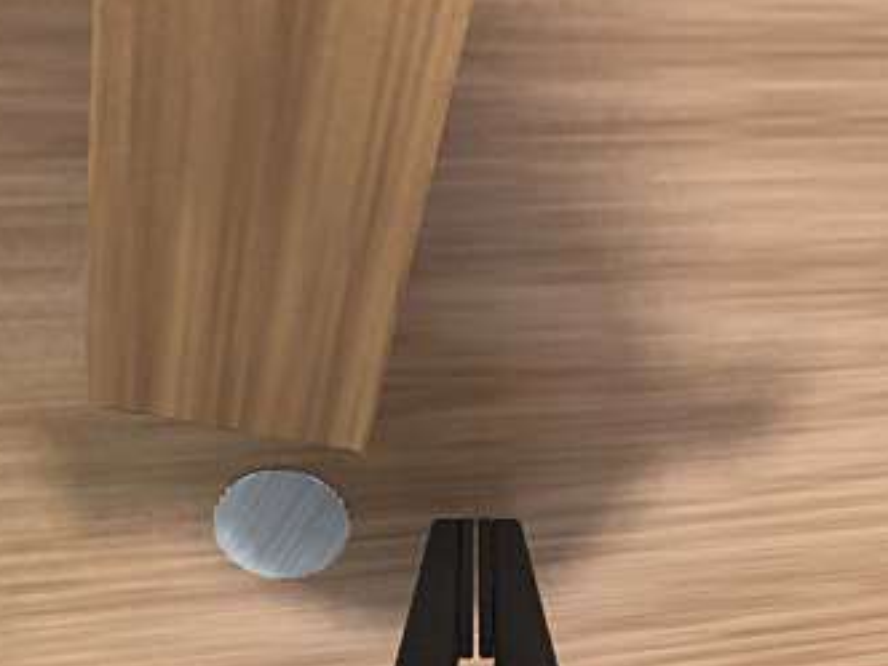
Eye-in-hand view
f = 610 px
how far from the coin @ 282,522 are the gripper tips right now About 4 cm.
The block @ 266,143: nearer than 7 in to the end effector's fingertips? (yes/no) Yes.
